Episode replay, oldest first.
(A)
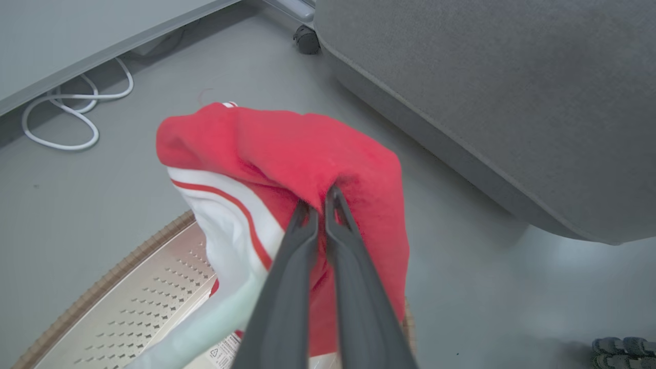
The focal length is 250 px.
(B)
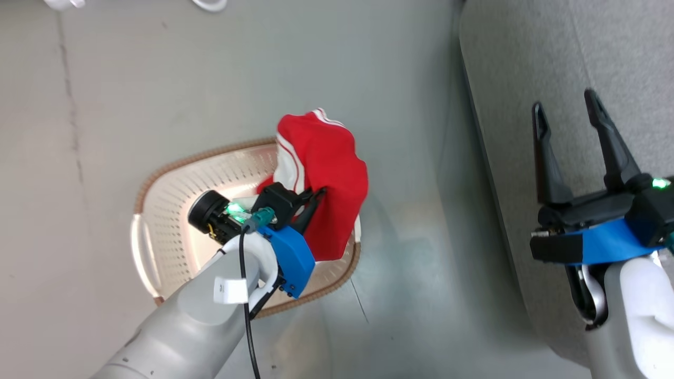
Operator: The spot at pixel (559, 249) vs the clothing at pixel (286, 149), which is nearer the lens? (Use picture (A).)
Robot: The clothing at pixel (286, 149) is the nearer one.
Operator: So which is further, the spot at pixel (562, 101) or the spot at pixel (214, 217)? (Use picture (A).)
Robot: The spot at pixel (562, 101), by depth.
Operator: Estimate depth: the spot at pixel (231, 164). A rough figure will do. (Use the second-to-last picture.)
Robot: 111 mm, roughly.
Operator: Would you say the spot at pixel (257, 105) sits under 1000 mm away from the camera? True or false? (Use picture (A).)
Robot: True.
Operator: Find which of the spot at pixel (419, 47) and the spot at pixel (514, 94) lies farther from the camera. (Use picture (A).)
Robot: That would be the spot at pixel (419, 47).
